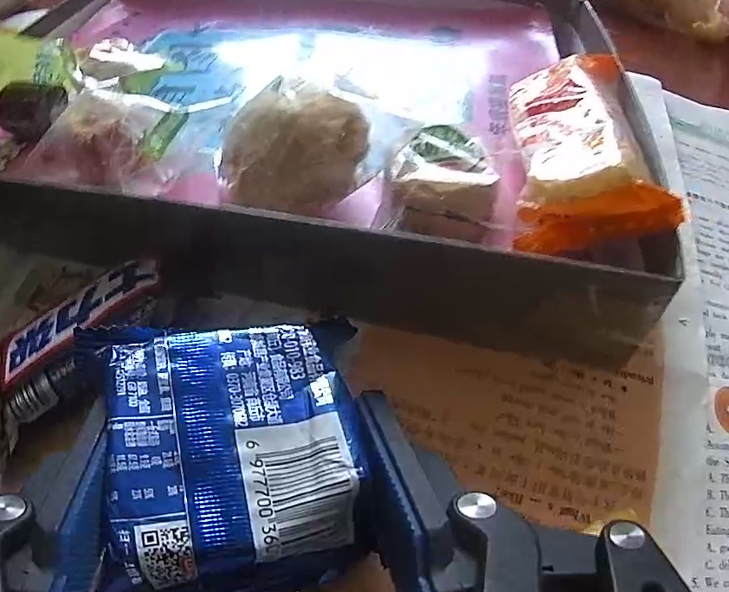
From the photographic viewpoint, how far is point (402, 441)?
0.100 metres

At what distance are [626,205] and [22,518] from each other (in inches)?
6.00

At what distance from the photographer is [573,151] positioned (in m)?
0.147

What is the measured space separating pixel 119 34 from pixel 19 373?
0.783 feet

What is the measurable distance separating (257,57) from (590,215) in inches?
7.15

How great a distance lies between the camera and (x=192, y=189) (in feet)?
0.582

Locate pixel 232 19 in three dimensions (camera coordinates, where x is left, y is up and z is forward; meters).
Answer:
(0.071, 0.163, 0.275)

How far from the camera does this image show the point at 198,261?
0.492 ft

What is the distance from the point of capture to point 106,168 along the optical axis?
0.160 m

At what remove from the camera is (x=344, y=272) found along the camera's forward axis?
141 millimetres

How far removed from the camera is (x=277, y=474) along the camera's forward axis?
9.5 centimetres

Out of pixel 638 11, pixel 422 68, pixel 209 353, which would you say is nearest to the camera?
pixel 209 353

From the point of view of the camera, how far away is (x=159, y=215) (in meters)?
0.135

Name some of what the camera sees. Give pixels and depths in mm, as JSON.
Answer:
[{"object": "orange packet", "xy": [579, 156], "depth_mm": 144}, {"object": "blue snack packet", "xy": [229, 459], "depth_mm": 95}]

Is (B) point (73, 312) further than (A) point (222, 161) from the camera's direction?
No

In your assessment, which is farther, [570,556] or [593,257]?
[593,257]

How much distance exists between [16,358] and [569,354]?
0.158 metres

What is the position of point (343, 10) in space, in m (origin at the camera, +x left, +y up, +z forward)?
(0.006, 0.164, 0.278)
